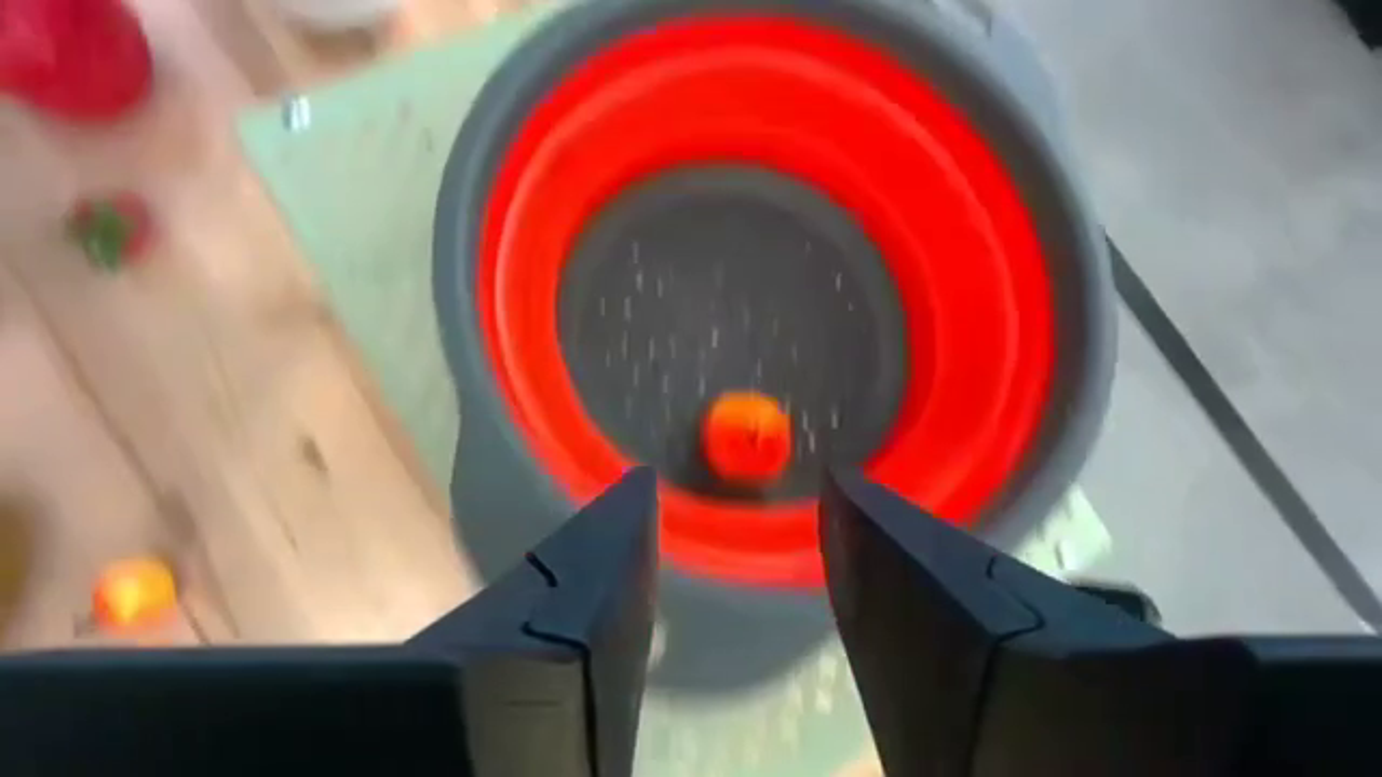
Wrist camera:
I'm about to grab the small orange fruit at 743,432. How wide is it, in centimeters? ~3.1 cm
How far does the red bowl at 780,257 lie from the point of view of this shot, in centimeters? ~28.3 cm
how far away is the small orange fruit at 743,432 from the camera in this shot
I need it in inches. ~9.5 in
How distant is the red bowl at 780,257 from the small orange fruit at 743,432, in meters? ~0.082 m
